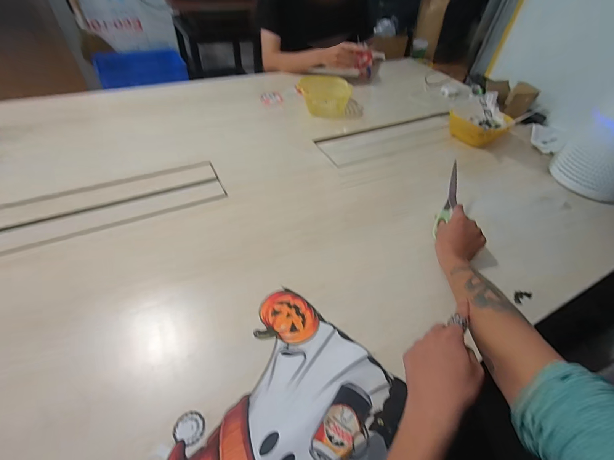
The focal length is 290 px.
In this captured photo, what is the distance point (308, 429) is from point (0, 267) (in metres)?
0.560

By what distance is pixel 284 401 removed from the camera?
0.398m

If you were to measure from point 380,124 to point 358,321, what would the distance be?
702 mm

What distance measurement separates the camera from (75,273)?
516 mm

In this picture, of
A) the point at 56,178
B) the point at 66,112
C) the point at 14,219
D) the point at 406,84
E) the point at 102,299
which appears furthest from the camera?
the point at 406,84

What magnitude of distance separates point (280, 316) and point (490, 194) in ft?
2.332

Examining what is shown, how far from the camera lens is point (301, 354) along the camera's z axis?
44.4 centimetres

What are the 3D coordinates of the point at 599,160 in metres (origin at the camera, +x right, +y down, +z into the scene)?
(0.696, -0.164, 0.694)

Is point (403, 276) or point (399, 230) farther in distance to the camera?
point (399, 230)

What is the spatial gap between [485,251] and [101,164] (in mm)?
960

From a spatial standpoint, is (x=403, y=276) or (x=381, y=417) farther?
(x=403, y=276)

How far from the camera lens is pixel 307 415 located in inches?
15.30

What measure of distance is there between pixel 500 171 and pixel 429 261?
1.473ft

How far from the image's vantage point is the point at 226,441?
363mm

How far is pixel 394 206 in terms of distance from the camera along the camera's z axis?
703mm

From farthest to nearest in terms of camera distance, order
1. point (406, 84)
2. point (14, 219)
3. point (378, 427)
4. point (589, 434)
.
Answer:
point (406, 84), point (14, 219), point (378, 427), point (589, 434)

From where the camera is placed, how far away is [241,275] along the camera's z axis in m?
0.657

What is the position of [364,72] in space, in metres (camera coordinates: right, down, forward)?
(0.225, -0.617, 1.145)

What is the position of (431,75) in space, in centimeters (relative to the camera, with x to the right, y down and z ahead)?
(53.3, -65.9, 124.9)

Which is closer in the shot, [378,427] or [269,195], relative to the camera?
[378,427]

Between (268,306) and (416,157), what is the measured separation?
0.650 metres

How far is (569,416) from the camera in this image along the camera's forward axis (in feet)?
0.799

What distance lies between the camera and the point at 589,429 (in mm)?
230
